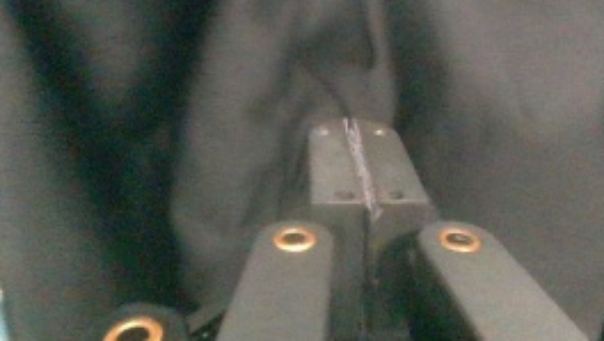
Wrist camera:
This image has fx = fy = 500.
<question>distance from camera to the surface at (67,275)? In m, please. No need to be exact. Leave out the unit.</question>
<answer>0.13</answer>
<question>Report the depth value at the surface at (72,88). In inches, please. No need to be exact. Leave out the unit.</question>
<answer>5</answer>
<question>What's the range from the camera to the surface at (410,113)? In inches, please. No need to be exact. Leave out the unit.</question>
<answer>6</answer>
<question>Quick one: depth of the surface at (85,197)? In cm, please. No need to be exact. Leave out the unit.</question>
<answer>14</answer>
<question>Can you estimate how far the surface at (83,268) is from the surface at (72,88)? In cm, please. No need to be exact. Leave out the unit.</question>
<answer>5</answer>
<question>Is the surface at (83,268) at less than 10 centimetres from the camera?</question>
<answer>No.</answer>
